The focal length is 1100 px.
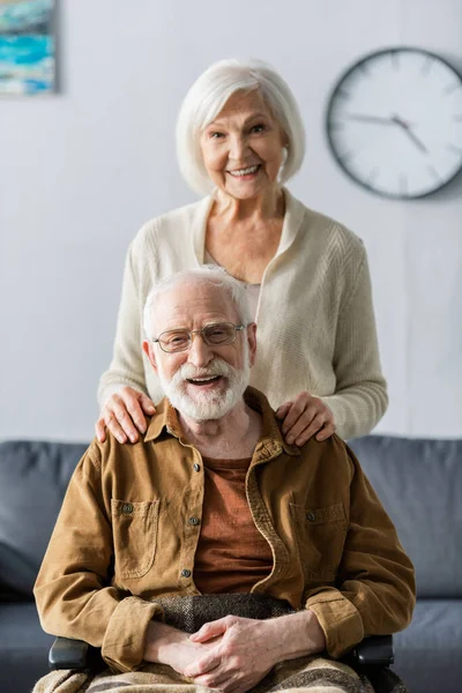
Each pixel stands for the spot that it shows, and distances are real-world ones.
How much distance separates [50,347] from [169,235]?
1897 millimetres

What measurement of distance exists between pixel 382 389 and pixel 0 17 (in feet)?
8.14

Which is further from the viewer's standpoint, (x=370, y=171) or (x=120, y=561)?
(x=370, y=171)

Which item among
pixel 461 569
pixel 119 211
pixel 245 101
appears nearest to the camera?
pixel 245 101

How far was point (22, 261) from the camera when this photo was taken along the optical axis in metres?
4.18

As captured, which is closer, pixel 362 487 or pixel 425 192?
pixel 362 487

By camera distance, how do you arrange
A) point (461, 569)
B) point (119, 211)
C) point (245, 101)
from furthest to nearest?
point (119, 211) → point (461, 569) → point (245, 101)

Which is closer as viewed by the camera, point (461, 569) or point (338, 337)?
point (338, 337)

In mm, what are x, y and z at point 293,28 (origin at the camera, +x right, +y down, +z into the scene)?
(240, -1212, 4176)

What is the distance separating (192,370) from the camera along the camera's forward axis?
207 centimetres

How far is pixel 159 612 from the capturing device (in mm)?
1984

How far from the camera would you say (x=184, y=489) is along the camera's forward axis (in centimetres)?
208

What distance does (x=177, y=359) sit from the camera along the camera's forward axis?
208cm

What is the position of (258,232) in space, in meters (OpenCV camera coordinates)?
(0.06, -0.25, 2.37)

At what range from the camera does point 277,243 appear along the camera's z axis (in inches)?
92.7

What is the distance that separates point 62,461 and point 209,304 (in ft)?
5.40

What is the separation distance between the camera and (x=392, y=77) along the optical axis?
420 centimetres

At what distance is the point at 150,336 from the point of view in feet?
7.00

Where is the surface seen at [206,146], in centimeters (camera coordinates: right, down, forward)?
(-5, -42, 232)

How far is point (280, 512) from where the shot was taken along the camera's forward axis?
2.07 metres

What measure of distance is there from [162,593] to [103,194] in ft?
7.96

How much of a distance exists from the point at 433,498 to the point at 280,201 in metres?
1.58

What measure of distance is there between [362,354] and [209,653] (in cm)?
78
